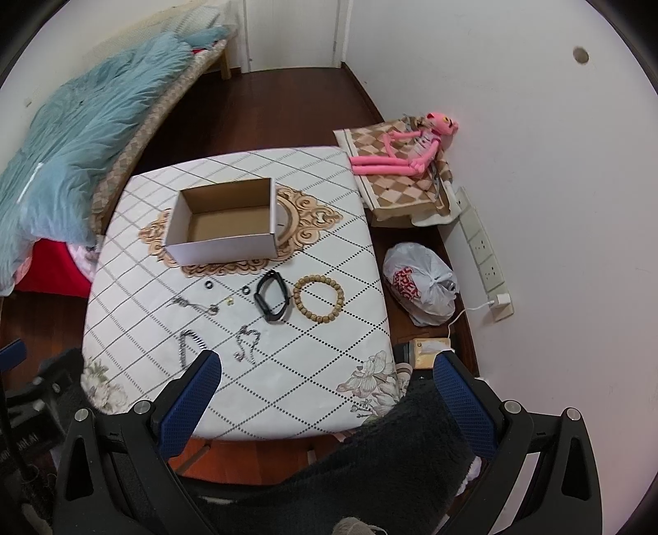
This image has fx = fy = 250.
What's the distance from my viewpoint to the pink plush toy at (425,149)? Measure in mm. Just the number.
741
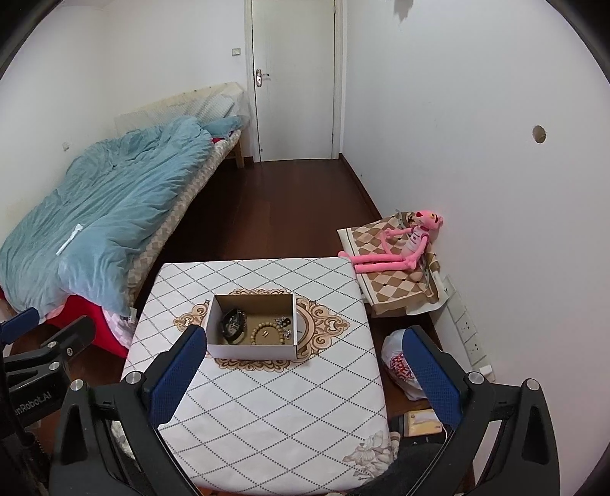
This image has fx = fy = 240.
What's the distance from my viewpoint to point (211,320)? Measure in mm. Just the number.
447
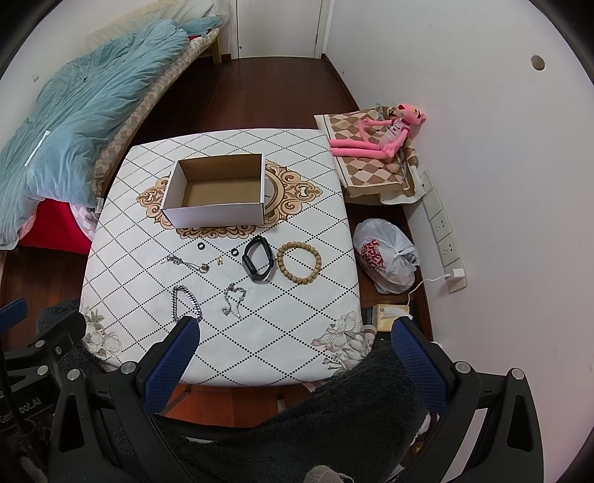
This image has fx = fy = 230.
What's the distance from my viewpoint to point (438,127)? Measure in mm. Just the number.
592
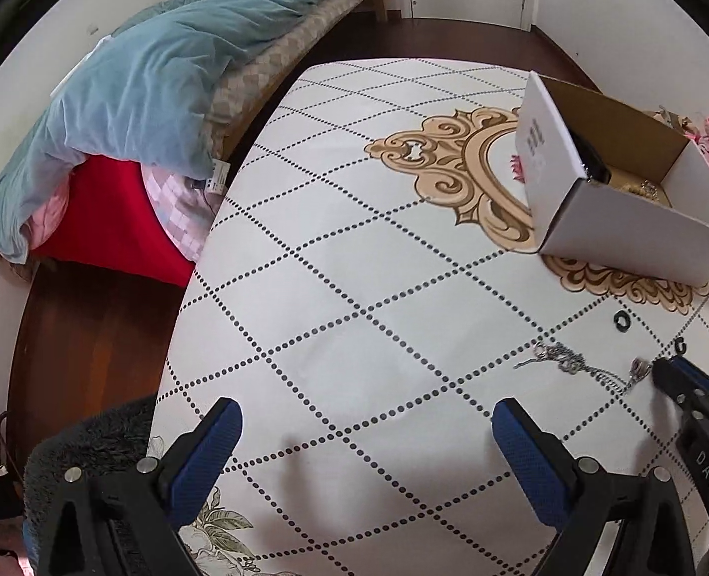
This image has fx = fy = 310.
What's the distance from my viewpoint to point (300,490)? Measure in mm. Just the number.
134
